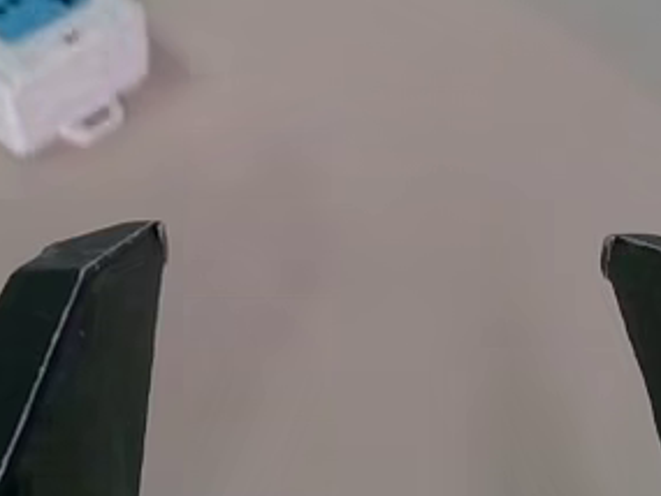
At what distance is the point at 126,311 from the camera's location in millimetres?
87

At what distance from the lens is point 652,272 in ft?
0.31

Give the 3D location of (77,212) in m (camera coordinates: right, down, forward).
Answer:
(-0.072, -0.010, 0.261)

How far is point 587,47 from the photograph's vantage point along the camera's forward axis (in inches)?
13.59

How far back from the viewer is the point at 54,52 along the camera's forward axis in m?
0.25

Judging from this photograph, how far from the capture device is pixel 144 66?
286mm

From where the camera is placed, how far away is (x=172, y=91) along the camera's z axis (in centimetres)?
29.7

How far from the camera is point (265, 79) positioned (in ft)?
1.00

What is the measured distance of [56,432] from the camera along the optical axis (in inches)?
2.64

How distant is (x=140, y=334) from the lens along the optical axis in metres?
0.09
